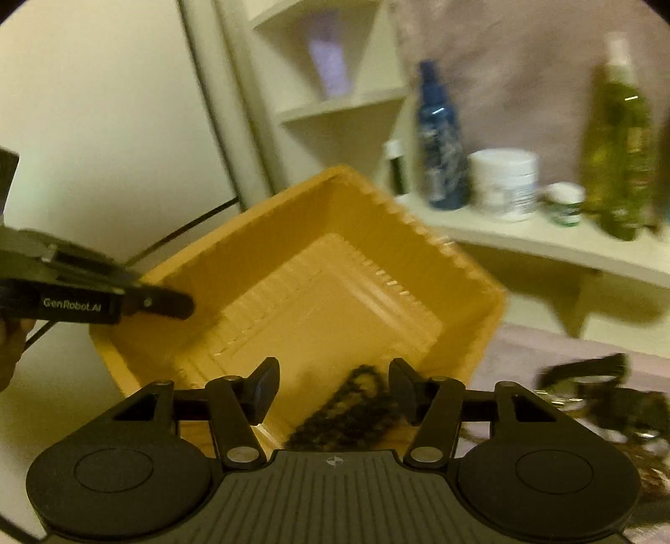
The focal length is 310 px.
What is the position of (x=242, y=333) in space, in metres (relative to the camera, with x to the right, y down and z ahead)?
(-0.074, 0.035, 0.255)

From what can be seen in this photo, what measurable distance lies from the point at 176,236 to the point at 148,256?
61mm

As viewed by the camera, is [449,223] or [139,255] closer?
[449,223]

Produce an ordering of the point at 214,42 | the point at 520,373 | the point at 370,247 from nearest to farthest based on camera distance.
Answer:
the point at 520,373
the point at 370,247
the point at 214,42

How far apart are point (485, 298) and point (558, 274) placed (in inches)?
5.19

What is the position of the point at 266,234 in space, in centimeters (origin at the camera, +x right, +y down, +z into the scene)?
(-5.5, -4.9, 26.2)

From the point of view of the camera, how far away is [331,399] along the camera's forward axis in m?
0.24

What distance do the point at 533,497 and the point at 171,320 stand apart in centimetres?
24.3

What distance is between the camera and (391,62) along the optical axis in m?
0.29

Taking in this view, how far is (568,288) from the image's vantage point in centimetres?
28.7

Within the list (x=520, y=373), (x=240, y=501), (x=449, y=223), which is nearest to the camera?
(x=240, y=501)

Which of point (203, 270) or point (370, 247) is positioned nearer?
point (203, 270)

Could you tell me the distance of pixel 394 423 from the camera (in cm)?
21.0

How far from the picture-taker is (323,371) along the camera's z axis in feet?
0.83

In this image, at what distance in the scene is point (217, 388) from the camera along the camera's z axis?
0.09 metres

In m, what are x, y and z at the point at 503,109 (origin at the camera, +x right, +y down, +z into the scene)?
(0.167, -0.177, 0.232)

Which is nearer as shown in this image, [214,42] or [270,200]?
[270,200]

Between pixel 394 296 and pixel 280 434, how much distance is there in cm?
17.0

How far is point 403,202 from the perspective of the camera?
331 millimetres

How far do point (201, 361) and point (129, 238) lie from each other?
1.045 ft

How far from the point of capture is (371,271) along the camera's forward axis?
316mm

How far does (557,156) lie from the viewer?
223mm

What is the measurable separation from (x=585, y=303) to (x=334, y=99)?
305 mm
